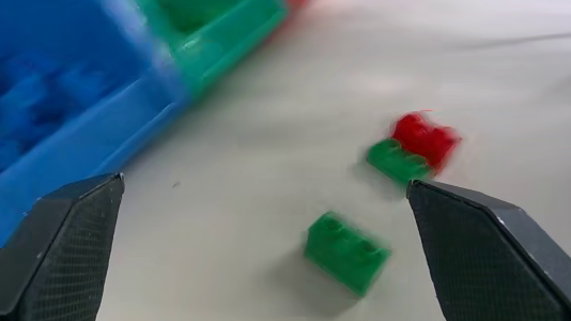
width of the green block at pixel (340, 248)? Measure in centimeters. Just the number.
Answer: 3.3
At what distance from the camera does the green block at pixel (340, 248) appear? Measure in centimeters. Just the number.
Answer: 17.5
